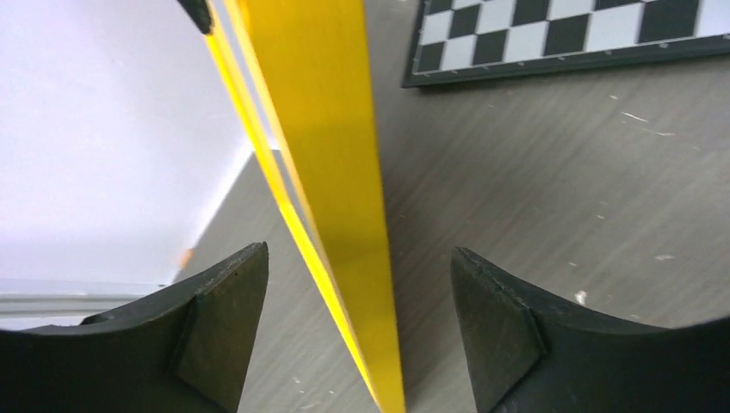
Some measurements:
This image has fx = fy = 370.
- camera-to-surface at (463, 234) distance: 37.8 cm
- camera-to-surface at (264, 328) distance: 56.3 cm
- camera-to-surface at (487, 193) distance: 36.9 cm
